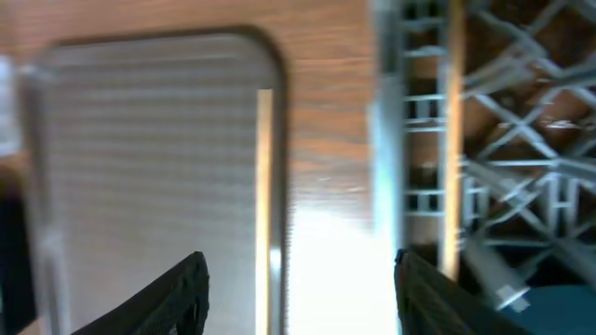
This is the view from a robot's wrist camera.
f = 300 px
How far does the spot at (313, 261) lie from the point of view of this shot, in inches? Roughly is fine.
Its depth is about 11 in.
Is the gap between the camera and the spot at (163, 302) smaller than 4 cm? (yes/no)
No.
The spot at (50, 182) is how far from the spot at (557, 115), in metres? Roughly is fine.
It comes to 0.49 m.
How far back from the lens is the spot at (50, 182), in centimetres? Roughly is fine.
35 cm.
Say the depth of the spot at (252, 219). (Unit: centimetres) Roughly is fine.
28 cm.
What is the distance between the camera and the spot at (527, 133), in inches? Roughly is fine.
8 in.
